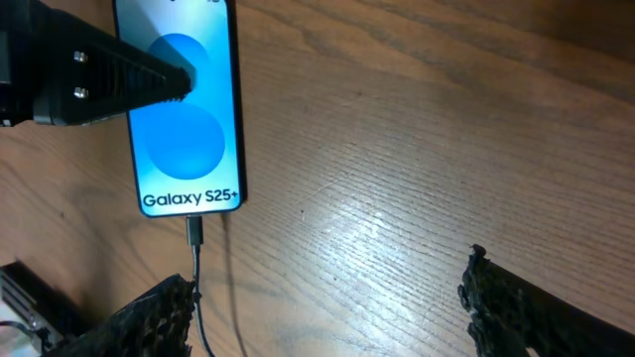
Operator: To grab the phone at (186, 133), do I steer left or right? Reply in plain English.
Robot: The phone at (186, 133) is positioned to the gripper's left.
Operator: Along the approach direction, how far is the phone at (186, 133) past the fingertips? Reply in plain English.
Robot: The forward offset of the phone at (186, 133) from the gripper's fingertips along the gripper's axis is 15.6 cm.
